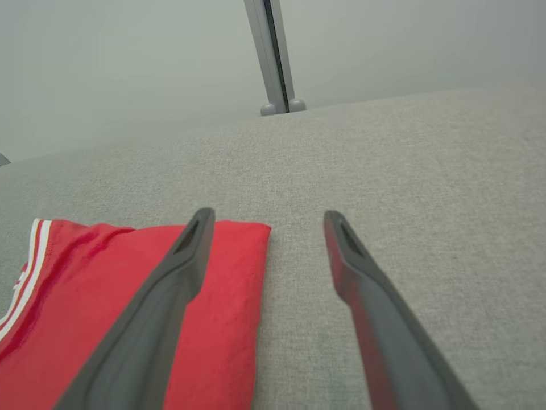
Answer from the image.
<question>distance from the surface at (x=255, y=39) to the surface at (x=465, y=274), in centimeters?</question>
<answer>56.5 cm</answer>
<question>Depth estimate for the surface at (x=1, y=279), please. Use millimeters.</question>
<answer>271 mm</answer>
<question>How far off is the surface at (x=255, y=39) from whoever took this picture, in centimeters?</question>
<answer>56.1 cm</answer>
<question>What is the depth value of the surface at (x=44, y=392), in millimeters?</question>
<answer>163 mm</answer>
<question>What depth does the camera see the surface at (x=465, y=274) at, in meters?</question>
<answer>0.183 m</answer>
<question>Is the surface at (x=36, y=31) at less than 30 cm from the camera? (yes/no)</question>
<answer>no</answer>
